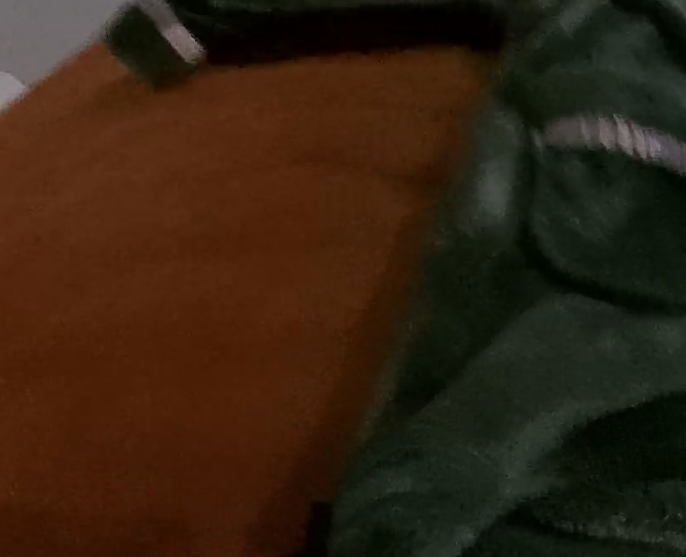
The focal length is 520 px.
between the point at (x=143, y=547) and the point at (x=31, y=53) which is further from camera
point at (x=31, y=53)
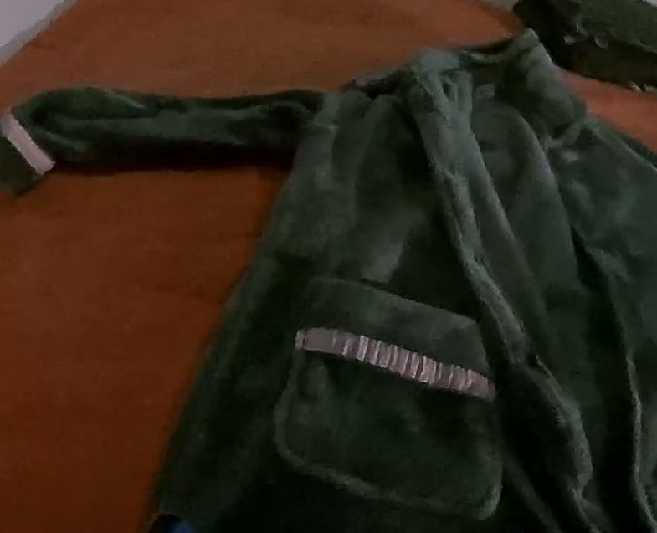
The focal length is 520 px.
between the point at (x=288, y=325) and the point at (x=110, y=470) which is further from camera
point at (x=288, y=325)
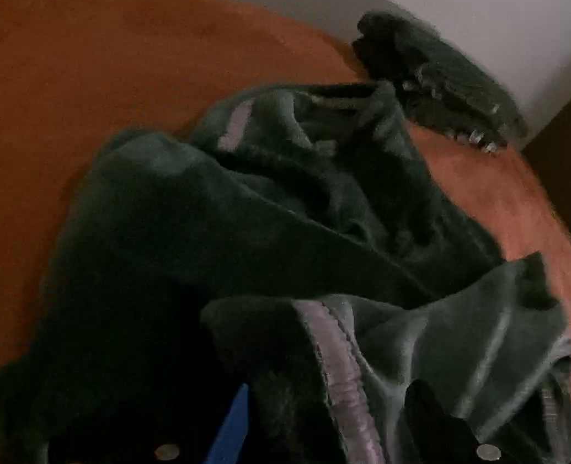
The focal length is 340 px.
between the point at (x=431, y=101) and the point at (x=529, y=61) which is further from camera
point at (x=529, y=61)
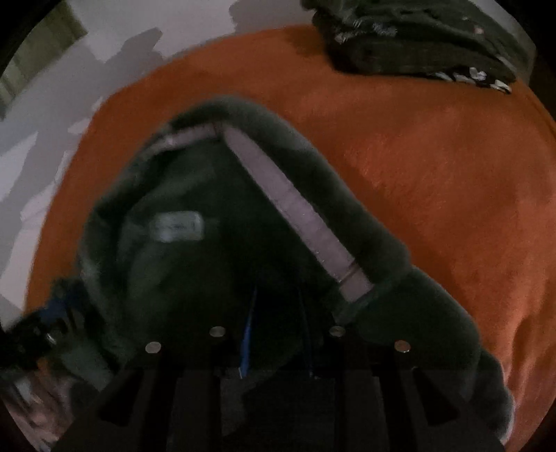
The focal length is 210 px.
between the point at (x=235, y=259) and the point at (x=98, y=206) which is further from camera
point at (x=98, y=206)
